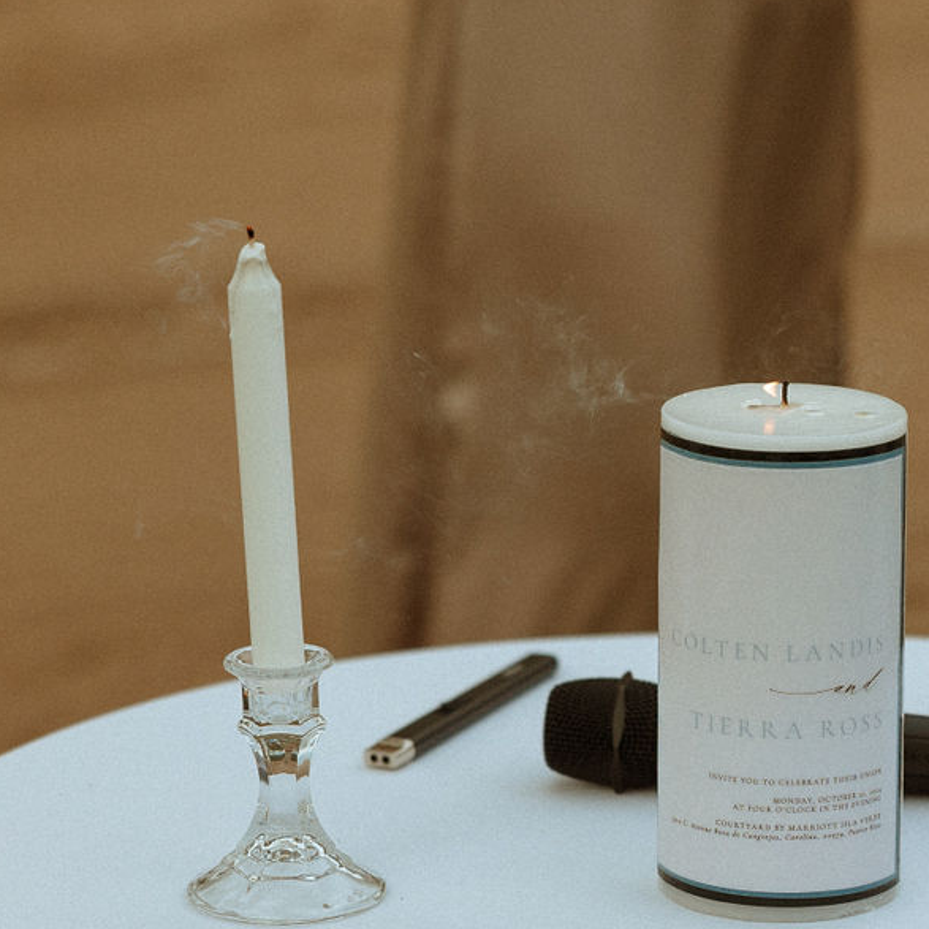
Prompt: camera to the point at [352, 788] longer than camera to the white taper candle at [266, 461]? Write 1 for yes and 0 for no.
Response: 1

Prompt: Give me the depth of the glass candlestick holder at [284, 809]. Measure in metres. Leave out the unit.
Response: 1.013

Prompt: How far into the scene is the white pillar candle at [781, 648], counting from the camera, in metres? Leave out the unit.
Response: 0.971

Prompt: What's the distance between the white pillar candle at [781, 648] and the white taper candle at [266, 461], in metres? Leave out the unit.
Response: 0.166

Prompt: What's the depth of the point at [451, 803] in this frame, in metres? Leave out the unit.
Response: 1.101

